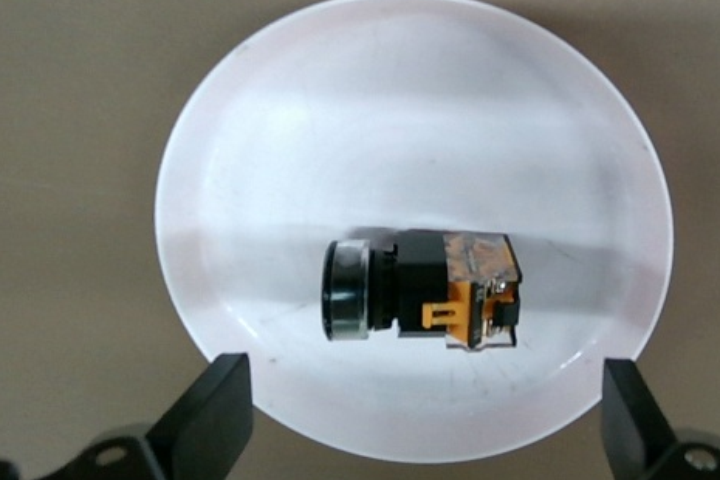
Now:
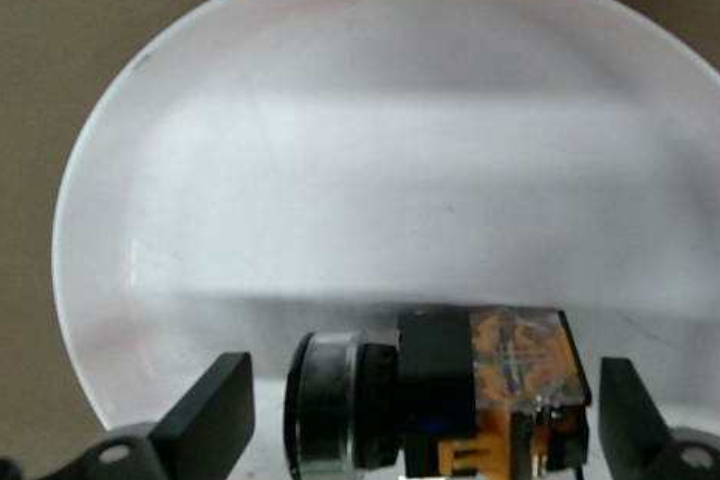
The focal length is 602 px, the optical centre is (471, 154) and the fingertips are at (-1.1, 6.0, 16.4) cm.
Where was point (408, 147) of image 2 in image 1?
[407, 118]
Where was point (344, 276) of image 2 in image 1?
[356, 207]
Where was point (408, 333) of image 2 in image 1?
[402, 242]
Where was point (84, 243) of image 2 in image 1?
[178, 175]
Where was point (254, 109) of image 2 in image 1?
[303, 88]
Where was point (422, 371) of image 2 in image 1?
[413, 261]
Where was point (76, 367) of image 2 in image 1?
[160, 258]
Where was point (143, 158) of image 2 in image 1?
[222, 120]
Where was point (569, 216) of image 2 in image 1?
[514, 171]
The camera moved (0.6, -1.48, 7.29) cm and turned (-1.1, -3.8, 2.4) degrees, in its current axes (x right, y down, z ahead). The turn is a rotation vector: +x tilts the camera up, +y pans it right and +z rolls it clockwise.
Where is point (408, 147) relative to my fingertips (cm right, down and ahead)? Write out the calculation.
Same point in image 1: (407, 118)
Lens distortion: small
Without the rotation = (407, 118) rotated by (1.1, 3.8, -2.4) degrees = (445, 108)
Parallax in y = 108 - 147 = -39 px
Pixels from centre = 108 - 154 = -46 px
Depth = (focal length * move down - pixels from centre * move ahead) / parallax = (602 * (-1.48) - (-46) * 7.29) / (-39) = (-890.96 - (-335.34)) / (-39) = -555.62 / (-39) = 14.2 cm
Right of the camera = (x - centre x) * depth / focal length = (408 - 471) * 14.2 / 602 = -1.5 cm
Down from the camera = (y - centre y) * depth / focal length = (147 - 154) * 14.2 / 602 = -0.2 cm
Offset = (right, down, depth) - fingertips = (-1.5, -0.2, 14.2) - (-1.1, 6.0, 16.4) = (-0.4, -6.2, -2.2) cm
Between the fingers? no
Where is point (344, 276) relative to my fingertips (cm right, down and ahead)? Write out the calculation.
Same point in image 1: (356, 207)
Lens distortion: small
Without the rotation = (356, 207) rotated by (1.1, 3.8, -2.4) degrees = (399, 199)
Parallax in y = 199 - 276 = -77 px
Pixels from centre = 199 - 154 = 45 px
Depth = (focal length * move down - pixels from centre * move ahead) / parallax = (602 * (-1.48) - 45 * 7.29) / (-77) = (-890.96 - 328.05) / (-77) = -1219.01 / (-77) = 15.8 cm
Right of the camera = (x - centre x) * depth / focal length = (344 - 471) * 15.8 / 602 = -3.3 cm
Down from the camera = (y - centre y) * depth / focal length = (276 - 154) * 15.8 / 602 = 3.2 cm
Offset = (right, down, depth) - fingertips = (-3.3, 3.2, 15.8) - (-1.1, 6.0, 16.4) = (-2.2, -2.8, -0.6) cm
Between the fingers? no
